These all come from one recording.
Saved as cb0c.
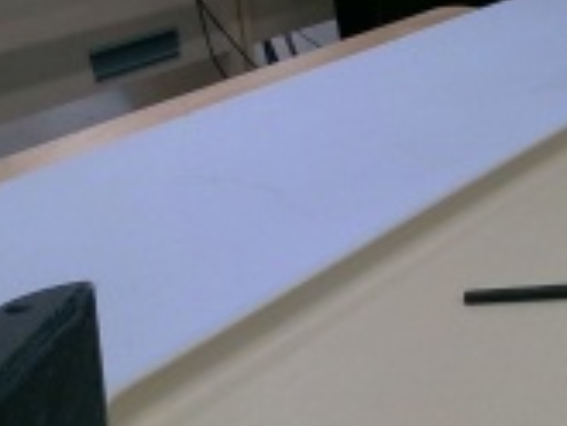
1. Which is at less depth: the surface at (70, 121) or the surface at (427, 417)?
The surface at (427, 417)
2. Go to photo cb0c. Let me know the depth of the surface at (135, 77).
Roughly 1.572 m
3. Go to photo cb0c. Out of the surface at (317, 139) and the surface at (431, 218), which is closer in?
The surface at (431, 218)
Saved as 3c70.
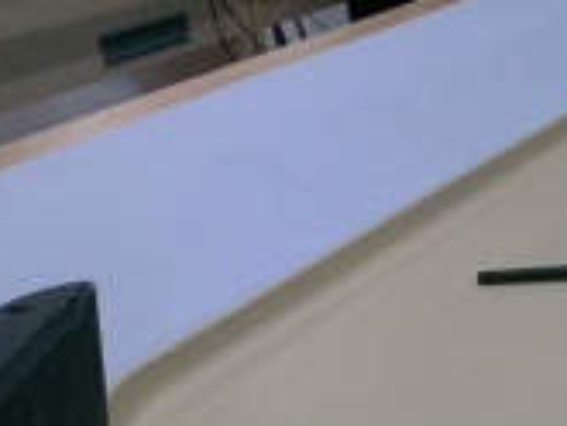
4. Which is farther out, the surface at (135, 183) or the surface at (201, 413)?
The surface at (135, 183)
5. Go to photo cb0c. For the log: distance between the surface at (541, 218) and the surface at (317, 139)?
Roughly 0.154 m
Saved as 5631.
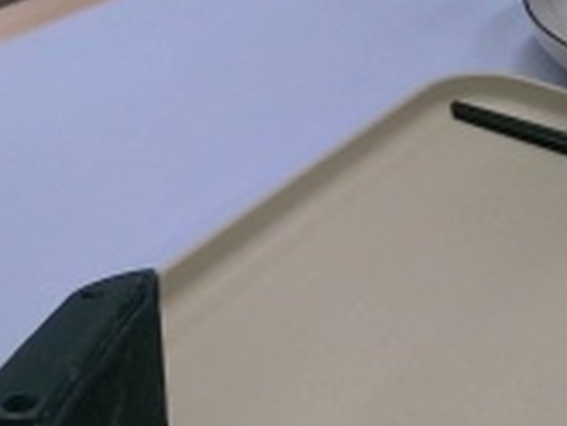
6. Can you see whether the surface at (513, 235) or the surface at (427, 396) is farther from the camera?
The surface at (513, 235)
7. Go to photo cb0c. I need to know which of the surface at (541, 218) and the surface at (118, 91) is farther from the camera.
The surface at (118, 91)
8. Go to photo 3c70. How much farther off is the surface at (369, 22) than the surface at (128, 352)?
Roughly 0.411 m
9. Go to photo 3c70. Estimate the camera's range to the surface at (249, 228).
Roughly 0.330 m
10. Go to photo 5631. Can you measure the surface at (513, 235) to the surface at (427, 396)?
Roughly 0.079 m
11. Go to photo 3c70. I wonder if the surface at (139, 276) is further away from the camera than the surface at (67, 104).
No
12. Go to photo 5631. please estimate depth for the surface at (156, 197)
Roughly 0.290 m
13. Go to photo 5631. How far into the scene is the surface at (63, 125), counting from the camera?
Roughly 0.340 m
